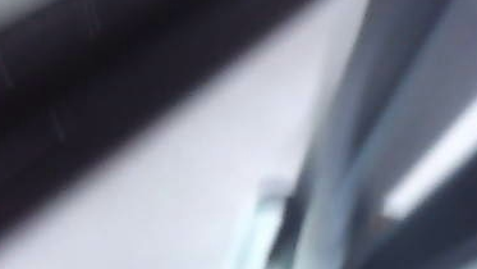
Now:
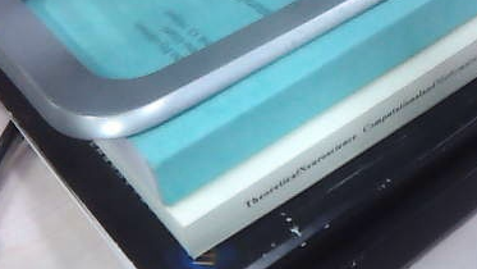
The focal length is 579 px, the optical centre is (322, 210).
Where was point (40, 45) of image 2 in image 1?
out of view
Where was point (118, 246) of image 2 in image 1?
out of view
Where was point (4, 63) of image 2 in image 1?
out of view
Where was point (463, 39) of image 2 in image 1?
out of view
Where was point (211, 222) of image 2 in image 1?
out of view
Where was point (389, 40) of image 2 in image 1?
out of view
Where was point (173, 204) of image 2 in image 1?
out of view
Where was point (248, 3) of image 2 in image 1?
out of view
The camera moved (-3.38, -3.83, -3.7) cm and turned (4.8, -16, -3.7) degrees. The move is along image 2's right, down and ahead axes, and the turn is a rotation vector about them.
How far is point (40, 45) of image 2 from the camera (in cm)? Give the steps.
Same point in image 1: out of view, so can't triangulate
Depth ≈ 23.9 cm
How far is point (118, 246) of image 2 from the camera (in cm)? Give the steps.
Same point in image 1: out of view, so can't triangulate
Depth ≈ 23.9 cm
